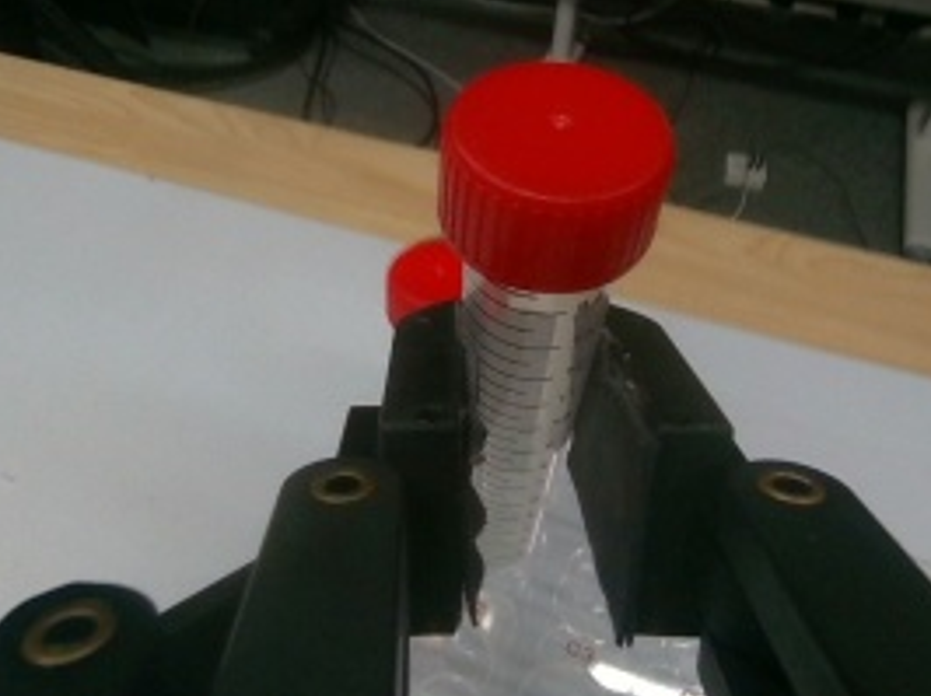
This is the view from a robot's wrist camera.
<question>Measure the width of the red screw cap @ (558, 138) from the image. Report lengths in inches.</question>
<answer>~0.7 inches</answer>
